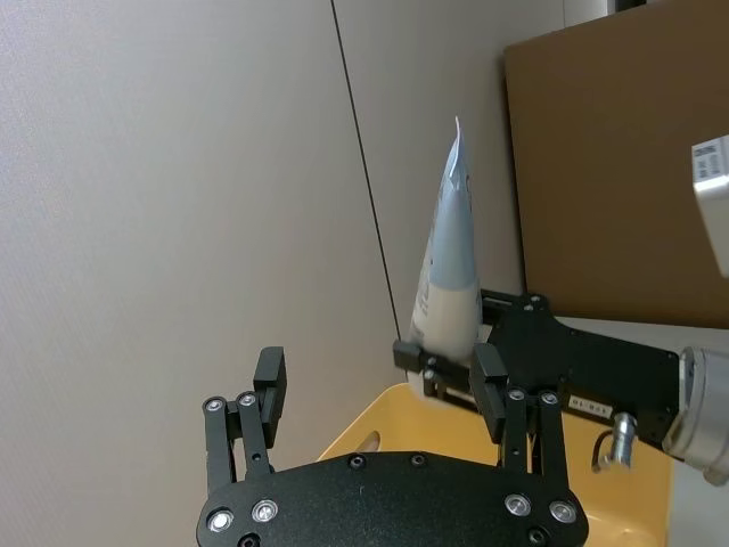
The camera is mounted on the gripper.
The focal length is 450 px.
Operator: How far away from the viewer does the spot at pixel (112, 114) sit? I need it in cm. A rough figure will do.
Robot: About 29 cm
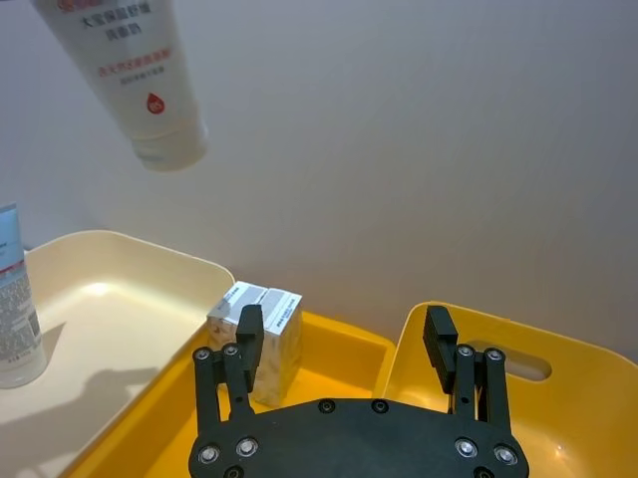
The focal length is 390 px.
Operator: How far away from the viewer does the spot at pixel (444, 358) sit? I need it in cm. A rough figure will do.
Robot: About 15 cm
